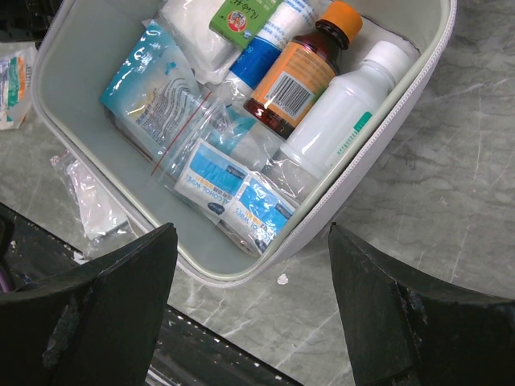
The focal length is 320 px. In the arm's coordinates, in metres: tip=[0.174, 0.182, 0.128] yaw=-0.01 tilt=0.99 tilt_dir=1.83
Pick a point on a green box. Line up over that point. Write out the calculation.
Green box: at (240, 19)
Going straight down, the gripper lands at: (280, 226)
Offset right in the image ≈ -0.046 m
Offset up in the image ≈ 0.159 m
Image right, in the arm's axes = (cos(yaw), sin(yaw)) = (cos(-0.01), sin(-0.01)) = (1.000, -0.010)
Image up, in the arm's axes = (-sin(yaw), cos(yaw)) = (0.010, 1.000)
Move = offset right × image right + offset up × image up = -0.046 × (1.000, -0.010) + 0.159 × (0.010, 1.000) = (-0.044, 0.159) m
Goal = tip + move = (0.174, 0.182) + (-0.044, 0.159) = (0.130, 0.341) m
Distance to move = √((-0.044)² + 0.159²) = 0.165 m
Lined up to begin with (within 0.02 m)? 0.165 ≥ 0.02, so no
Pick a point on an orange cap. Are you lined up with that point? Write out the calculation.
Orange cap: at (340, 14)
Going straight down, the gripper lands at: (280, 226)
Offset right in the image ≈ 0.032 m
Offset up in the image ≈ 0.144 m
Image right, in the arm's axes = (cos(yaw), sin(yaw)) = (cos(-0.01), sin(-0.01)) = (1.000, -0.010)
Image up, in the arm's axes = (-sin(yaw), cos(yaw)) = (0.010, 1.000)
Move = offset right × image right + offset up × image up = 0.032 × (1.000, -0.010) + 0.144 × (0.010, 1.000) = (0.033, 0.144) m
Goal = tip + move = (0.174, 0.182) + (0.033, 0.144) = (0.207, 0.326) m
Distance to move = √(0.033² + 0.144²) = 0.148 m
Lined up (within 0.02 m)? 0.148 ≥ 0.02, so no
